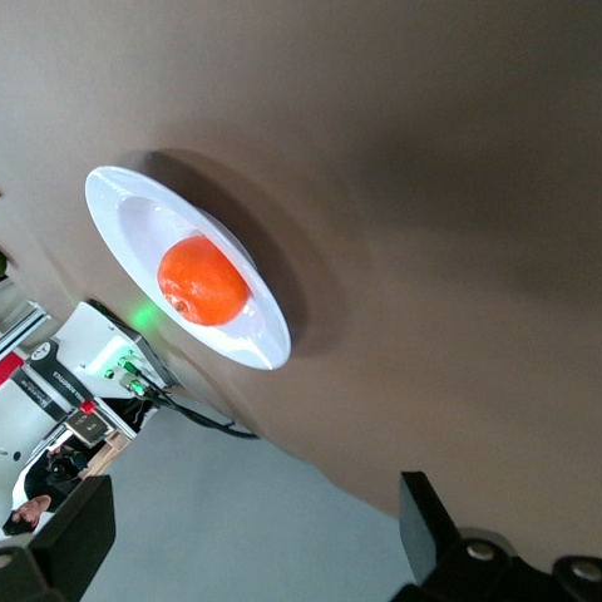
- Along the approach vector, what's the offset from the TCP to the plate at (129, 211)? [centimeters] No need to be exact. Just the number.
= 26
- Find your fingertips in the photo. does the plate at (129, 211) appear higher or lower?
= higher
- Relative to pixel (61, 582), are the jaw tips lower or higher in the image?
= higher
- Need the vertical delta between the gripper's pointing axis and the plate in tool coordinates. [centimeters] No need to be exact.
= up: 11
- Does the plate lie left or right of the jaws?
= left
